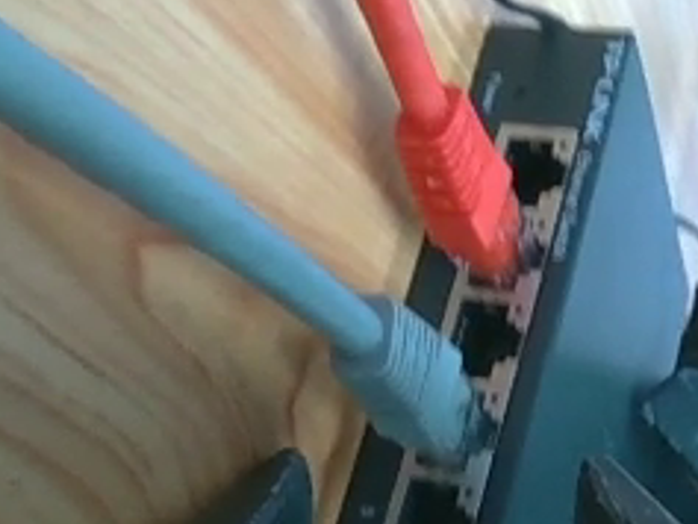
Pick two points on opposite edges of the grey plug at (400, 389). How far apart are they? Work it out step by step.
True size ≈ 1.5 cm
Endpoints: (366, 414), (458, 350)
Apparent size = sqrt((458 - 366)^2 + (414 - 350)^2) = 112 px
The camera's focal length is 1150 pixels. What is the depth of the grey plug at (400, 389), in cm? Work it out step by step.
Distance = focal length * true size / apparent size = 1150 * 1.5 / 112 = 15.4 cm
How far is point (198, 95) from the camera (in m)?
0.121
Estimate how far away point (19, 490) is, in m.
0.104
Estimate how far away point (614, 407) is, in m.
0.209
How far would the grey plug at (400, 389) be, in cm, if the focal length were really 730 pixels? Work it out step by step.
Distance = focal length * true size / apparent size = 730 * 1.5 / 112 = 9.8 cm
